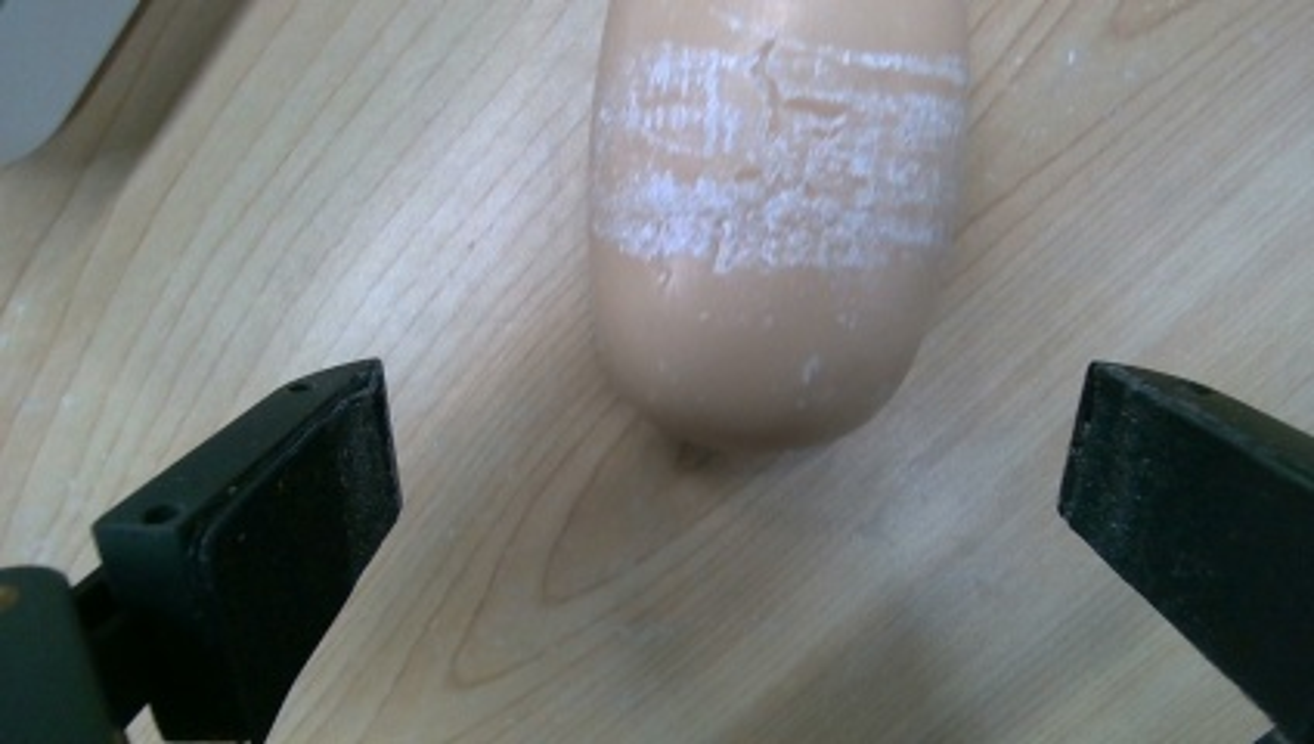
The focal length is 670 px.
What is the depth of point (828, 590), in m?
0.136
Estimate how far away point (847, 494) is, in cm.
13.2
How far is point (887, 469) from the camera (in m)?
0.131
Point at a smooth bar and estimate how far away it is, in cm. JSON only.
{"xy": [776, 218], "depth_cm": 9.5}
